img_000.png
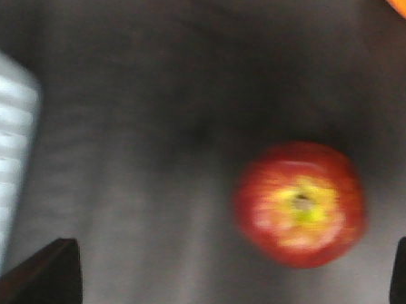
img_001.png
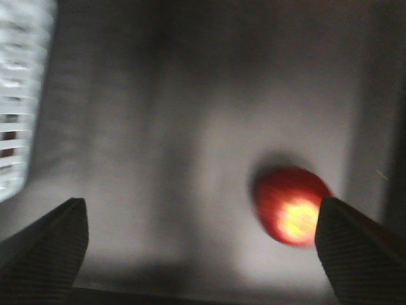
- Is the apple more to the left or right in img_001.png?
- right
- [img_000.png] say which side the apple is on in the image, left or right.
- right
